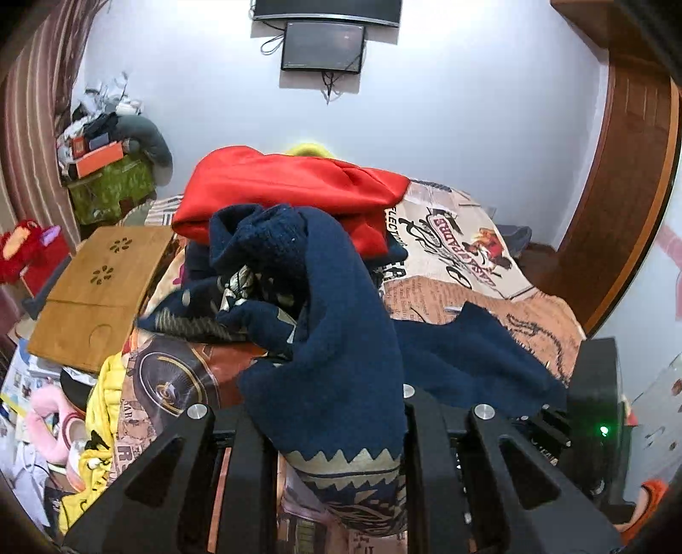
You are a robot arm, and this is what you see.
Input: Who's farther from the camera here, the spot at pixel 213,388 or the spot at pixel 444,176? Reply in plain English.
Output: The spot at pixel 444,176 is the farther one.
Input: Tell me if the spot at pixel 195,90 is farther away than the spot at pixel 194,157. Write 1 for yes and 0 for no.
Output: 0
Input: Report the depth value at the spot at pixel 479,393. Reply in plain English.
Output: Roughly 22.1 centimeters from the viewpoint.
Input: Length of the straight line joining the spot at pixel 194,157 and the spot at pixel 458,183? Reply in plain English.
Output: They're about 160.2 centimeters apart.
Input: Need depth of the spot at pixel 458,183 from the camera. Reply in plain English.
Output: The spot at pixel 458,183 sits about 144.3 centimeters away.
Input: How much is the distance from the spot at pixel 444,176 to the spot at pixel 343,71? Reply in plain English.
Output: ~84.1 centimeters
